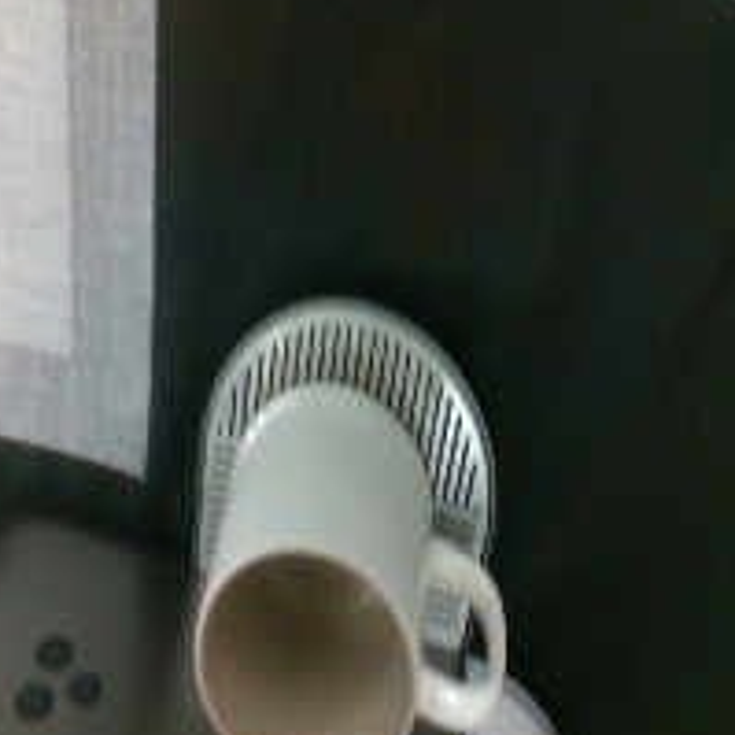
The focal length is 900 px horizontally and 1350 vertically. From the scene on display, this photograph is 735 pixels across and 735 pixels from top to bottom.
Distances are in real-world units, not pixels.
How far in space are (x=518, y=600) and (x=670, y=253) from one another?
151 millimetres

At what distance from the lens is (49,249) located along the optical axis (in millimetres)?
454

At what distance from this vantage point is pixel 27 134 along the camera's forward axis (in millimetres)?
436

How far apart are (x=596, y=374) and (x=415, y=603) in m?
0.127

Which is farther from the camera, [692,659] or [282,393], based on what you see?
[692,659]

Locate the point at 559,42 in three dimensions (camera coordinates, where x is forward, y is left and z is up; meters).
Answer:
(0.391, -0.082, 0.093)

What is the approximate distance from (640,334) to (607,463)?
5.0 centimetres

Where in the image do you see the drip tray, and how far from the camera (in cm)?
[337,360], 42.7 cm

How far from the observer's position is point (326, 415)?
41.6cm

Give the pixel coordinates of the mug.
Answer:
(323, 563)

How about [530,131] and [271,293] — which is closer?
[530,131]

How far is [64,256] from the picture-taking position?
0.454 m

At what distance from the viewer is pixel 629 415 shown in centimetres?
44.6

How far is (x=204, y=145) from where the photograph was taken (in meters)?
0.426

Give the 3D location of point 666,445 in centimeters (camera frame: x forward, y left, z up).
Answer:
(44.9, -14.7, -2.6)

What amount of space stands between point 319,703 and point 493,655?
0.085 metres

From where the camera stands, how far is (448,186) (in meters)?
0.418

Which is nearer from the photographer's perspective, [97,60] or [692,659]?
[97,60]

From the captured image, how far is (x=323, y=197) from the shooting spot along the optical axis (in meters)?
0.427
